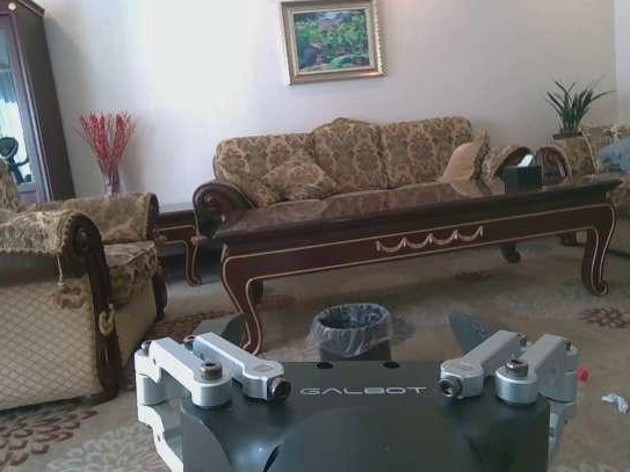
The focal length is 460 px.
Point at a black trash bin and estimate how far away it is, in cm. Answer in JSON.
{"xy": [349, 332], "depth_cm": 126.8}
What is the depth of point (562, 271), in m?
2.391
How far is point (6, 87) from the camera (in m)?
3.103
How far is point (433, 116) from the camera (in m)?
3.923
